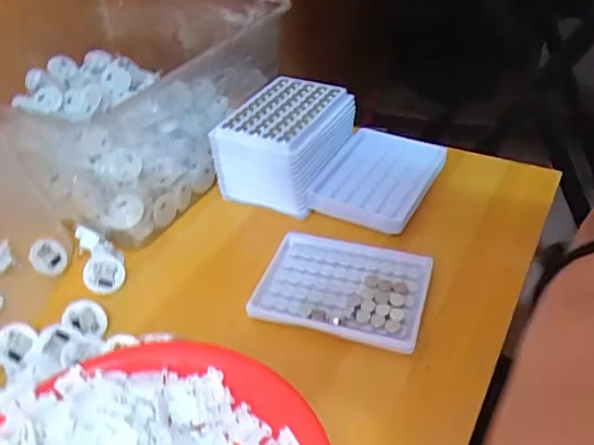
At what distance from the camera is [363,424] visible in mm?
346

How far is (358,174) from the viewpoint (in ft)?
1.732

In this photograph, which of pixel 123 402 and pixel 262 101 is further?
pixel 262 101

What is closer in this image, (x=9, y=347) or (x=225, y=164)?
(x=9, y=347)

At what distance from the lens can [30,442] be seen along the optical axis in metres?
0.315

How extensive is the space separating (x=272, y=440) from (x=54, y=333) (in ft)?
0.592

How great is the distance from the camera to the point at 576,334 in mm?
193

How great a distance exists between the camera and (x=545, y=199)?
0.510m

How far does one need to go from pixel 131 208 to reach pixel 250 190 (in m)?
0.110

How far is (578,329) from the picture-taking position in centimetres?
19.4

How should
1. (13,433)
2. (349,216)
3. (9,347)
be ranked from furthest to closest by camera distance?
(349,216)
(9,347)
(13,433)

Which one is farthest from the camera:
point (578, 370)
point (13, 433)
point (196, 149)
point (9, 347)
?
point (196, 149)

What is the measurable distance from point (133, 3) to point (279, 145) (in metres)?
0.285

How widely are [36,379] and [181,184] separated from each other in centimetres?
21.0

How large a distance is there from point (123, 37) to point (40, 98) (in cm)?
14.2

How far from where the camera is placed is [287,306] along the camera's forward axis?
411 mm

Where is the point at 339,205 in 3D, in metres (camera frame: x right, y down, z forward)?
(0.039, -0.015, 0.481)

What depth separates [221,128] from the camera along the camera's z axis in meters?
0.487

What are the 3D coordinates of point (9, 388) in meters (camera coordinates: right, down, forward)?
(-0.200, 0.115, 0.370)

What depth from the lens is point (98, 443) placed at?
1.046 ft

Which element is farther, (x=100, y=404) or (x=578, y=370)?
(x=100, y=404)

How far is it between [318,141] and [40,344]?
0.952 ft

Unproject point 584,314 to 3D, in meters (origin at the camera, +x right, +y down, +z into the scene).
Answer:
(0.106, 0.034, 0.198)
